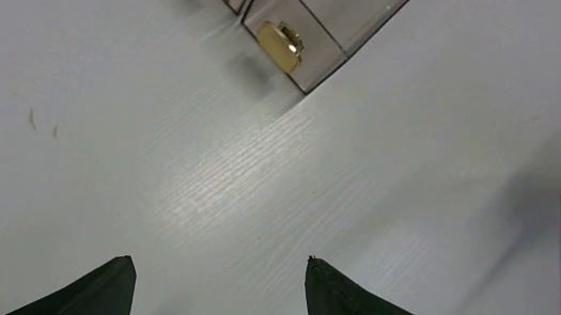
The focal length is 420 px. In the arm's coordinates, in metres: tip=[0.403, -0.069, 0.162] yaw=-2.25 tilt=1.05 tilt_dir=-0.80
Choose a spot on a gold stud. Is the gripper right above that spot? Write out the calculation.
Gold stud: pixel (279, 40)
Spot straight below the gripper: (180, 278)
Offset right in the image ≈ 0.061 m
Offset up in the image ≈ 0.161 m
Image right, in the arm's axes = (cos(yaw), sin(yaw)) = (cos(-2.25), sin(-2.25)) = (-0.628, -0.778)
Image up, in the arm's axes = (-sin(yaw), cos(yaw)) = (0.778, -0.628)
Move = offset right · image right + offset up · image up = 0.061 · (-0.628, -0.778) + 0.161 · (0.778, -0.628) = (0.087, -0.149) m
New position = tip + move = (0.403, -0.069) + (0.087, -0.149) = (0.490, -0.218) m
Distance to move = √(0.087² + (-0.149)²) = 0.173 m
Lined up (within 0.02 m)? 0.173 ≥ 0.02, so no
